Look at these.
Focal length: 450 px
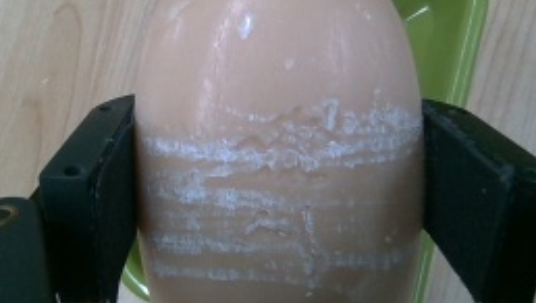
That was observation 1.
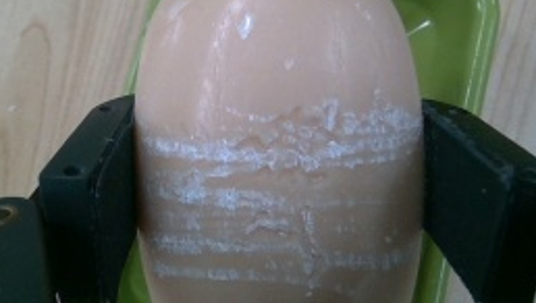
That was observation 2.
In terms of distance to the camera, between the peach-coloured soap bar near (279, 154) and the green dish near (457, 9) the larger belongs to the green dish.
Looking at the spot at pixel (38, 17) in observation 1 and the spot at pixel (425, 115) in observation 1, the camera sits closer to the spot at pixel (425, 115) in observation 1.
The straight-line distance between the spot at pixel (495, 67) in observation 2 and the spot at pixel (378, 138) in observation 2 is 3.9 inches.
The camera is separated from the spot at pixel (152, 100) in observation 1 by 3.0 inches.
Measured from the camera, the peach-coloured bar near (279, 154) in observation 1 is 2.8 inches away.
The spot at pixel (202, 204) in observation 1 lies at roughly 2.9 inches from the camera.
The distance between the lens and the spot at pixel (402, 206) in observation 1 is 3.1 inches.
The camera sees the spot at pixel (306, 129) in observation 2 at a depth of 2.8 inches.
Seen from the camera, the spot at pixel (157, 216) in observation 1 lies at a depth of 3.0 inches.
